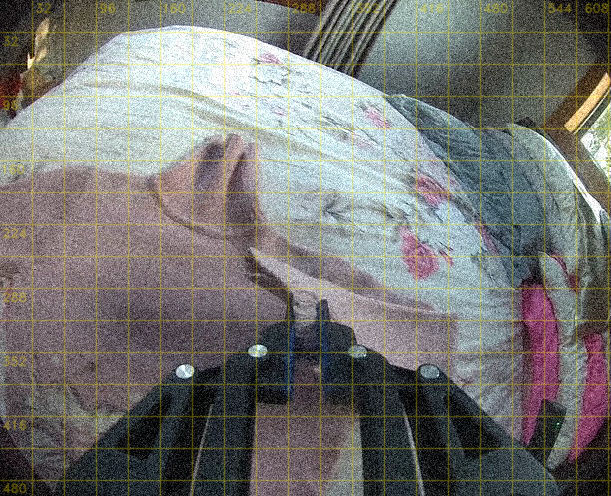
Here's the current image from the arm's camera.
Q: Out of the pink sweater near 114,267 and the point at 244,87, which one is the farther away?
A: The more distant is the point at 244,87.
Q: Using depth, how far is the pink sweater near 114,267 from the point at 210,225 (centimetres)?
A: Close to 12.5 cm.
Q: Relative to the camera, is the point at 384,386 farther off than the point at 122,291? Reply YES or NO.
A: NO
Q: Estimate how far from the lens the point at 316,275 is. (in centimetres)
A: Roughly 27.5 cm from the viewpoint.
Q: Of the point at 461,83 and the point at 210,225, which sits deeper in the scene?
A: The more distant is the point at 461,83.
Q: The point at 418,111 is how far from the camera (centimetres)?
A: It's about 67.7 cm away.
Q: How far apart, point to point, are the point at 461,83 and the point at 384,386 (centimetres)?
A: That's roughly 196.5 cm.
